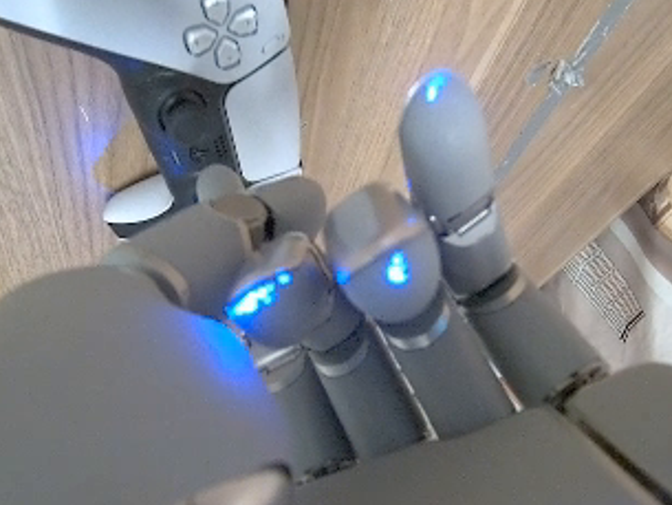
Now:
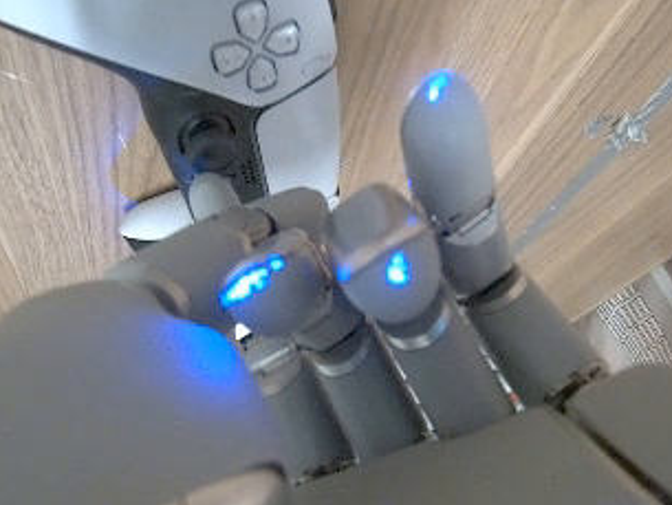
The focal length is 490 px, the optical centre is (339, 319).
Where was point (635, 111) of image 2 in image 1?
[570, 57]
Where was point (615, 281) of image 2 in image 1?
[578, 238]
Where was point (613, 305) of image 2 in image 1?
[579, 263]
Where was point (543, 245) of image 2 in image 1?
[502, 203]
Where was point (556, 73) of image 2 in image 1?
[490, 22]
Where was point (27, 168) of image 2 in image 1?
out of view
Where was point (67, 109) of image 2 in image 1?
[27, 82]
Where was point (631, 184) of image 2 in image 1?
[577, 133]
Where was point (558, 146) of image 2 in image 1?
[502, 97]
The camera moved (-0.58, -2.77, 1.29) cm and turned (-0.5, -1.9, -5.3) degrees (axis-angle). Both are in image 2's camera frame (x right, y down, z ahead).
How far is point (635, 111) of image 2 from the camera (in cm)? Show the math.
In image 1: (570, 57)
Lens distortion: small, but non-square pixels can throw off triangulation
Depth by eye ≈ 29.9 cm
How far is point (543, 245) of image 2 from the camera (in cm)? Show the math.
In image 1: (502, 203)
Lens distortion: small, but non-square pixels can throw off triangulation
Depth by eye ≈ 43.6 cm
